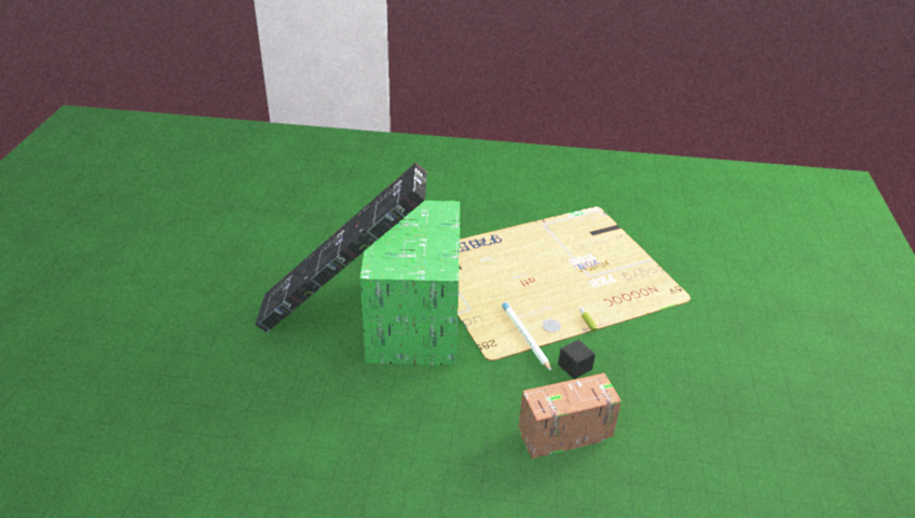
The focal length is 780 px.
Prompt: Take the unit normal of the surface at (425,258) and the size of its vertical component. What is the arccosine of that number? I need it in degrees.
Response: 0°.

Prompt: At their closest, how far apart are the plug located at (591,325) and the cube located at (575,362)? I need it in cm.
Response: 4 cm.

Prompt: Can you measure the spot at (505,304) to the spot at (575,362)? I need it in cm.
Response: 12 cm.

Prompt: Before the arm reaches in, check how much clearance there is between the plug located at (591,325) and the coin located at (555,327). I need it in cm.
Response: 3 cm.

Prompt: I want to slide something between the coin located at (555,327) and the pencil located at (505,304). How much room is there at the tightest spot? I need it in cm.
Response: 2 cm.

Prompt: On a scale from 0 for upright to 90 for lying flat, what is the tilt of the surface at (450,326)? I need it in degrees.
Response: 0°.

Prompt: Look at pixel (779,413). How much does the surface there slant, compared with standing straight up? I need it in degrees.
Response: 90°.

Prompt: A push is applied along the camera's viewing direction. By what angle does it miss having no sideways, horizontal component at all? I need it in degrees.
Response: 52°.

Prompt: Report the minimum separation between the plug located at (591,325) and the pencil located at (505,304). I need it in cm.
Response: 7 cm.

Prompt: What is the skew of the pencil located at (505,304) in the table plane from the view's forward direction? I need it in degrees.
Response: 24°.

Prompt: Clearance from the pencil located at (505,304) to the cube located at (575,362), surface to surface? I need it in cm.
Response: 1 cm.

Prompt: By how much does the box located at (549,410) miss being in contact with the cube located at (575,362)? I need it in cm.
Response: 4 cm.

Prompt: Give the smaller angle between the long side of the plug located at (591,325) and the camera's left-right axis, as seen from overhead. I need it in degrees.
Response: 71°.

